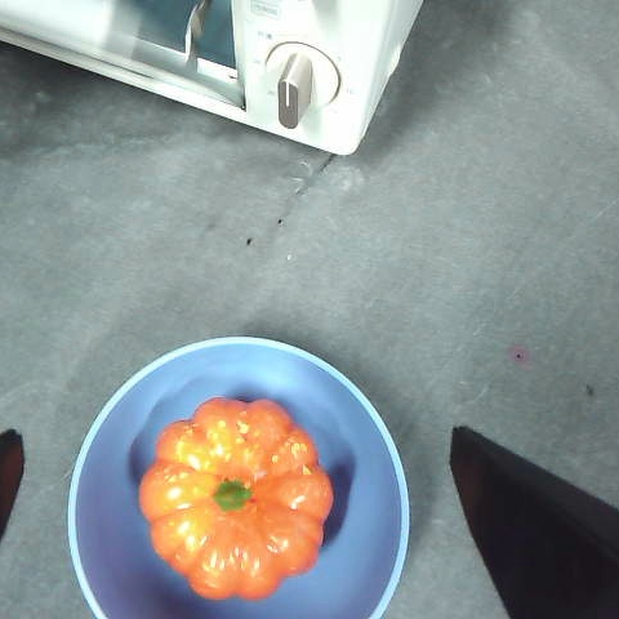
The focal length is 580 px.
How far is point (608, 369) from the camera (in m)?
0.30
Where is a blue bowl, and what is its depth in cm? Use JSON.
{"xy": [108, 517], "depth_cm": 25.6}
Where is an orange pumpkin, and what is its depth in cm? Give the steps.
Location: (236, 495)
Endpoints: (156, 551), (314, 447)
Span in pixels = √((314 − 156)² + (551 − 447)²) = 189 px
Actual span ≈ 7.7 cm
Depth = focal length × actual span ÷ span in pixels = 580 × 7.7 ÷ 189 = 23.6 cm
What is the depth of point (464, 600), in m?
0.27
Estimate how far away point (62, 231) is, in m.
0.34
